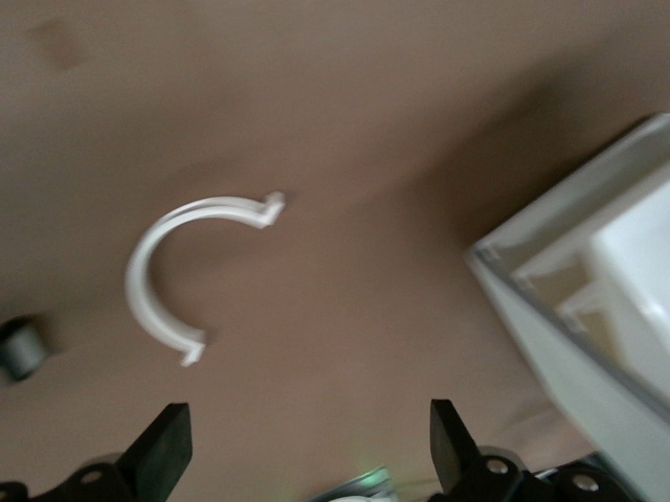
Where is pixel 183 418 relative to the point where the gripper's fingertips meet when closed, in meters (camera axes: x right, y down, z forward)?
(-0.046, -0.003, -0.018)

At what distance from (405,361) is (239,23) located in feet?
1.375

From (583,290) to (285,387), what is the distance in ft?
1.117

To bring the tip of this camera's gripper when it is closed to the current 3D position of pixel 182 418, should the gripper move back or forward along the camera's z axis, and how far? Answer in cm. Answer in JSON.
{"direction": "back", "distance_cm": 2.0}

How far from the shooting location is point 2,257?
34.4 cm

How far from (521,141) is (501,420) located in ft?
1.499

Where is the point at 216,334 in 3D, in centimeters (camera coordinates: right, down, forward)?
(-13.1, 8.4, 43.5)

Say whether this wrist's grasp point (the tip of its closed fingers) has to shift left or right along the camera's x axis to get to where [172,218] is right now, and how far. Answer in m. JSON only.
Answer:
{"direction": "left", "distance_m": 0.137}

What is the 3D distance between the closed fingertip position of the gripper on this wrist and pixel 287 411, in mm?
382

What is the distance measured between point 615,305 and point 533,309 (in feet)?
0.209

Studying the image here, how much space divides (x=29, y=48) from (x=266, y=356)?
13.62 inches

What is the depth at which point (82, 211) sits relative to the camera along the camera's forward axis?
1.127 feet

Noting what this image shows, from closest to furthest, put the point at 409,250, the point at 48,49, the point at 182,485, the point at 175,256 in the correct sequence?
1. the point at 48,49
2. the point at 175,256
3. the point at 409,250
4. the point at 182,485

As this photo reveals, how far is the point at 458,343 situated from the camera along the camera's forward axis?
53.9 cm

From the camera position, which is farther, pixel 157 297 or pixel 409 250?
pixel 409 250

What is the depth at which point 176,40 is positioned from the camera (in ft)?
1.001

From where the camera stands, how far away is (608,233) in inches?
14.44

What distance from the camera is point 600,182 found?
442 mm

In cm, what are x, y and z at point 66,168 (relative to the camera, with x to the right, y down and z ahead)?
(-22.0, -7.0, 32.6)

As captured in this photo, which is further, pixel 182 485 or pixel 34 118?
pixel 182 485

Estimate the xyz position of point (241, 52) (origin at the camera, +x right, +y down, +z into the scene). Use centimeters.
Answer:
(-7.7, -16.1, 32.0)

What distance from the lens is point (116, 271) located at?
0.375 meters

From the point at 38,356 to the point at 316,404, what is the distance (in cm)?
30.9

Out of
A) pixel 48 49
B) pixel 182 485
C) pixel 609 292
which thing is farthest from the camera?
pixel 182 485

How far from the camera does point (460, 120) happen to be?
15.51 inches

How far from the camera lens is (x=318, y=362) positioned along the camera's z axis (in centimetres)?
49.1

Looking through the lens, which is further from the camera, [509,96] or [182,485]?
[182,485]
